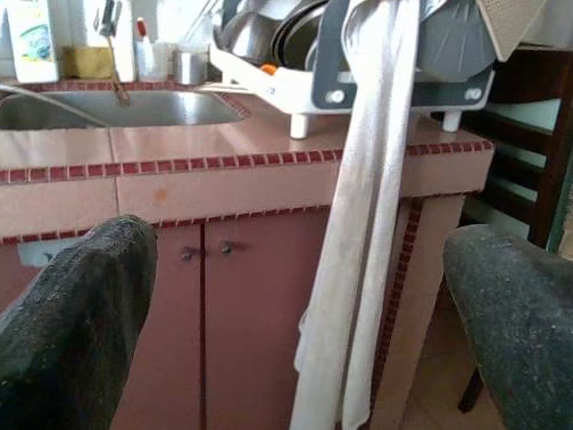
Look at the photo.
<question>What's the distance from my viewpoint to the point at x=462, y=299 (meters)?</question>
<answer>0.095</answer>
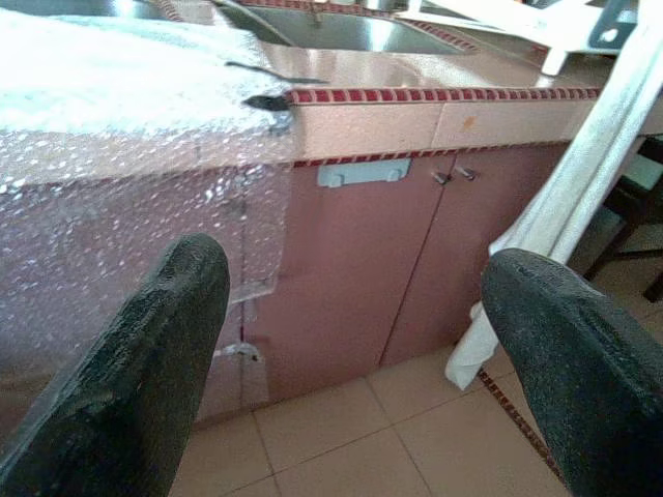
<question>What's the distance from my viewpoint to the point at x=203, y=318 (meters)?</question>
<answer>0.084</answer>
